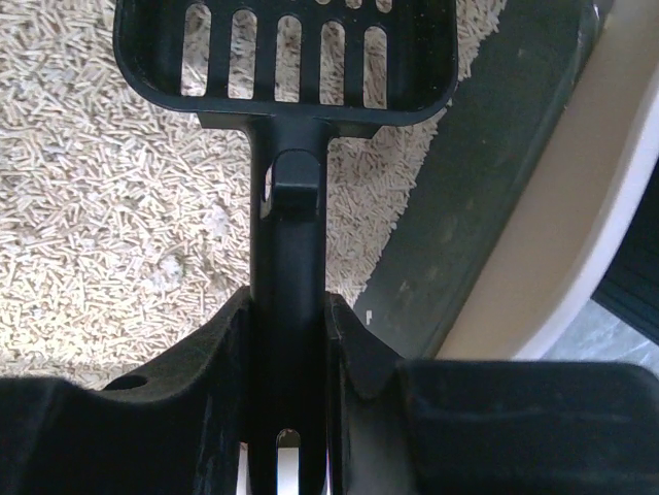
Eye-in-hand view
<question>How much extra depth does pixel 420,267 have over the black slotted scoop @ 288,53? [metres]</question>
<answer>0.053 m.</answer>
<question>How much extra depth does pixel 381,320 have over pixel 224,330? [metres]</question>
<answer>0.121 m.</answer>
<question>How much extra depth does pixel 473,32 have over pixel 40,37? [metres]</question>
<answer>0.059 m.</answer>
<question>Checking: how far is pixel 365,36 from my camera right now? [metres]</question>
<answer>That's 0.156 m.</answer>
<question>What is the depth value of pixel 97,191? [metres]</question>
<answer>Somewhere near 0.165 m.</answer>
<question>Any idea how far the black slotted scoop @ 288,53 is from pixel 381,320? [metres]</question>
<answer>The distance is about 0.132 m.</answer>
